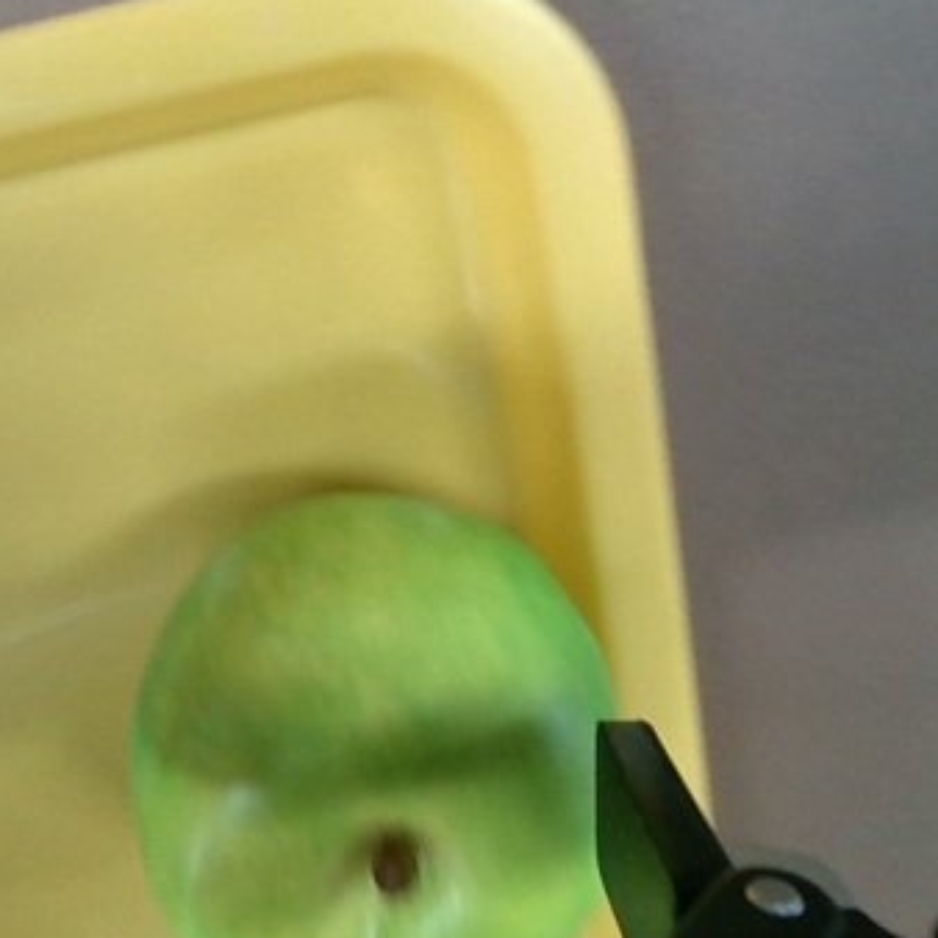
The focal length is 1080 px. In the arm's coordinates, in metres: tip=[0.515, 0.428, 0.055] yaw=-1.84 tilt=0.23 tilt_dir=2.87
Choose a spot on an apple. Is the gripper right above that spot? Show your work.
Apple: at (373, 703)
Where the gripper would land: (280, 744)
Error right in the picture ≈ 0.014 m
Error up in the picture ≈ 0.013 m
Picture right, in the arm's axes = (cos(yaw), sin(yaw)) = (cos(-1.84), sin(-1.84)) = (-0.266, -0.964)
Picture up, in the arm's axes = (-sin(yaw), cos(yaw)) = (0.964, -0.266)
Move = error right · picture right + error up · picture up = 0.014 · (-0.266, -0.964) + 0.013 · (0.964, -0.266) = (0.009, -0.017) m
New position = tip + move = (0.515, 0.428) + (0.009, -0.017) = (0.524, 0.411) m
Length of the move = √(0.009² + (-0.017)²) = 0.019 m
Lined up (within 0.02 m)? 0.019 < 0.02, so yes
